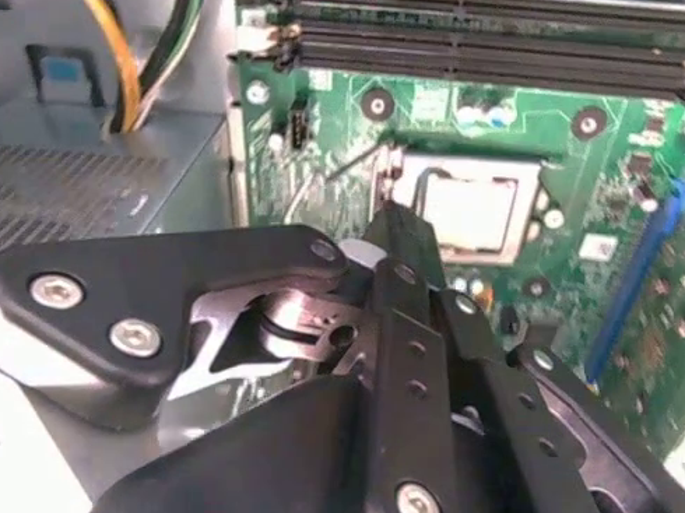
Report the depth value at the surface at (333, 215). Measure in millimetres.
229 mm
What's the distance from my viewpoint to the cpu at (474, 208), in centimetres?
21.2 cm
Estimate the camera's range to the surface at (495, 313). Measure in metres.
0.250 m
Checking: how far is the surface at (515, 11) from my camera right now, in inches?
6.8 in
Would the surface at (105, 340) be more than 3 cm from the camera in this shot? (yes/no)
yes
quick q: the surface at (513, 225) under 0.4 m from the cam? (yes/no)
yes
